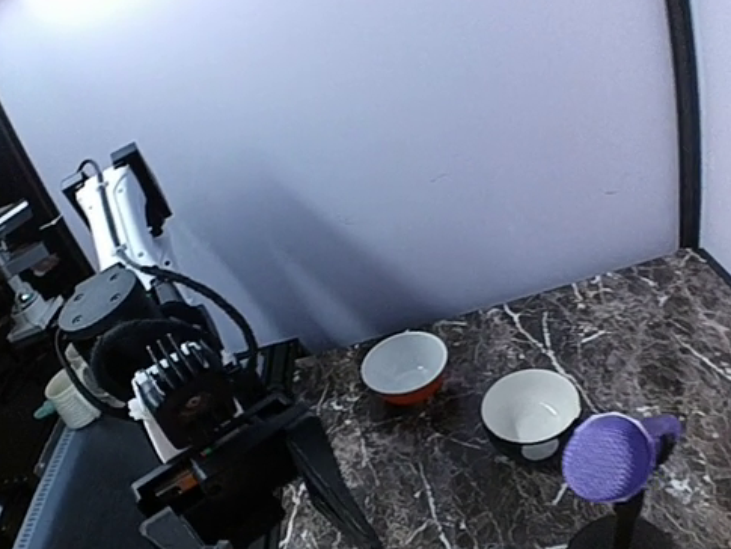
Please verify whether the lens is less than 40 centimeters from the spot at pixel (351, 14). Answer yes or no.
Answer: no
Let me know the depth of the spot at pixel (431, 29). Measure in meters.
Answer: 0.643 meters
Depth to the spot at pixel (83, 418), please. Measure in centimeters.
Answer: 84.1 centimeters
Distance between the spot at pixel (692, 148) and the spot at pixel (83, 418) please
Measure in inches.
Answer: 45.8 inches
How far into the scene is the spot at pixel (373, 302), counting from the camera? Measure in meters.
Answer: 0.861 meters
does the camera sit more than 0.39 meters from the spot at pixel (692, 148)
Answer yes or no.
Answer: yes
